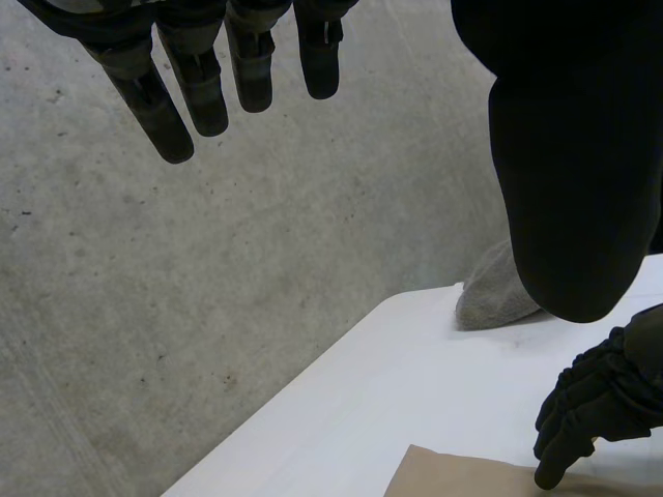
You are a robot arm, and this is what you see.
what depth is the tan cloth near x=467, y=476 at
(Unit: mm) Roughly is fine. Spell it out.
three hundred forty-eight millimetres
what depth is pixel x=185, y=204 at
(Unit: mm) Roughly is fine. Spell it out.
six hundred sixty-nine millimetres
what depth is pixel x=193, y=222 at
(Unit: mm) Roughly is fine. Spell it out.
six hundred seventy-three millimetres
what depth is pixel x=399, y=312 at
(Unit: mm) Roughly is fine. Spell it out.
eight hundred thirty millimetres
